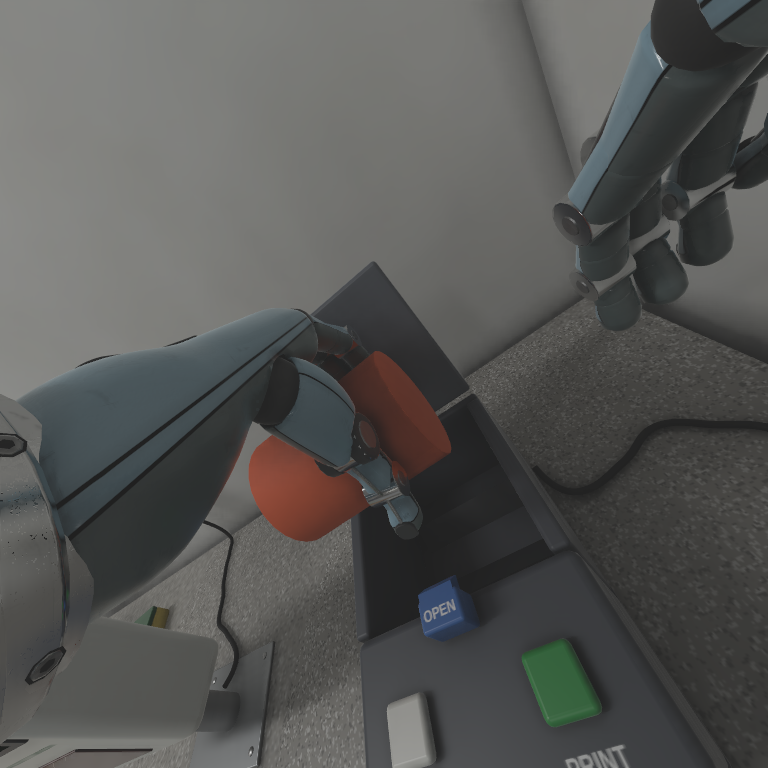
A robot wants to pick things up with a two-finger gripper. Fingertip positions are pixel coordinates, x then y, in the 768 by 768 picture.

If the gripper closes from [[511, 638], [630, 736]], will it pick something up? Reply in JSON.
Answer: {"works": true}

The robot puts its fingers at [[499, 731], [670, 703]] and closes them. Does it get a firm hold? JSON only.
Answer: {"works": true}

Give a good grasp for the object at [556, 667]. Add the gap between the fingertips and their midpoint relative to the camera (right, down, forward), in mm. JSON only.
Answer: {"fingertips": [[514, 699], [612, 663]], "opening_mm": 46, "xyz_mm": [77, 130, 133]}

